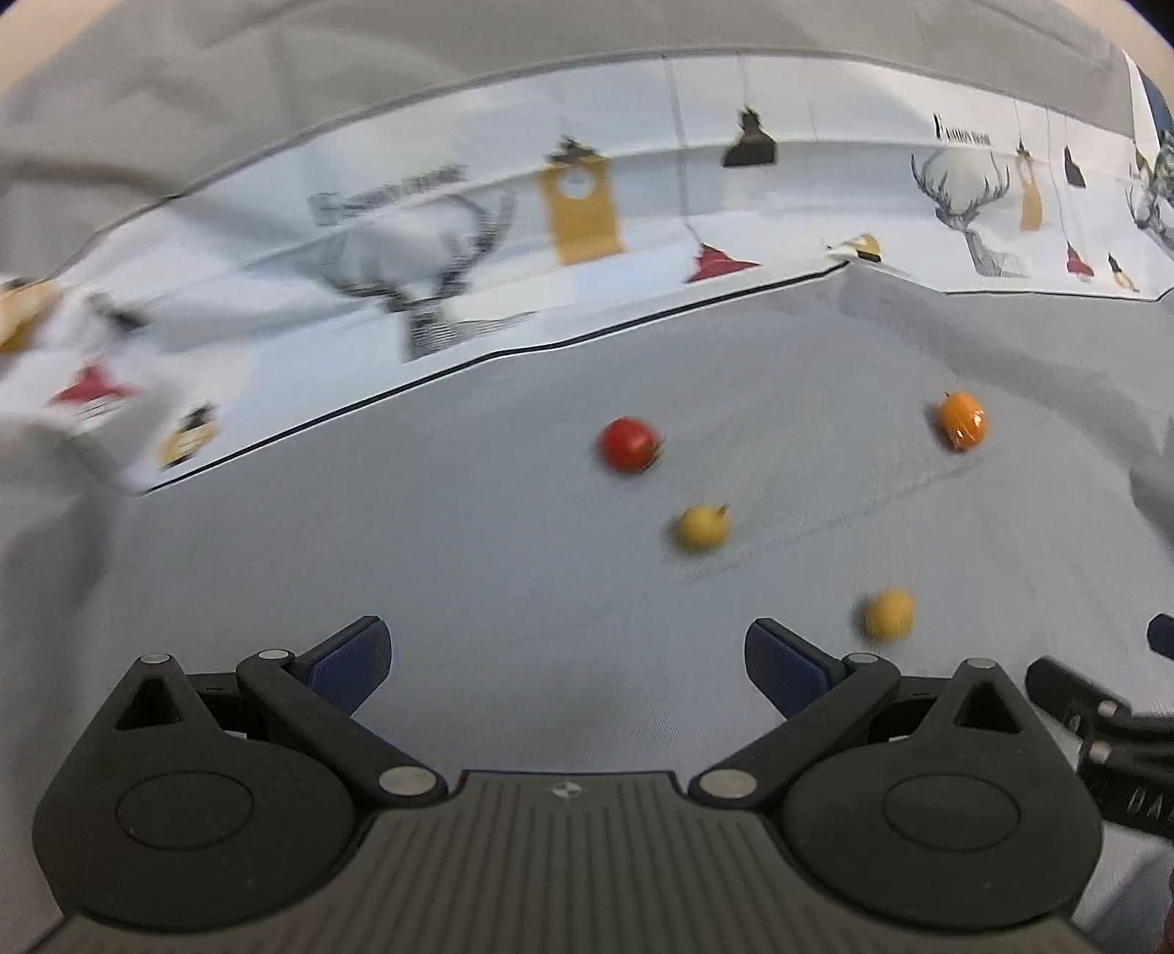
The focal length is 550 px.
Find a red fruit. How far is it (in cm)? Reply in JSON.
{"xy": [628, 445], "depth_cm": 30.6}
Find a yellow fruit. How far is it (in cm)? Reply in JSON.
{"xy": [703, 527], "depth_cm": 27.2}
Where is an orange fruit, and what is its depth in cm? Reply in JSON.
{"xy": [962, 420], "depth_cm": 29.8}
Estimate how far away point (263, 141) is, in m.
0.315
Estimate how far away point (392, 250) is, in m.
0.409
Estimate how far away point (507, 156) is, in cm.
38.2
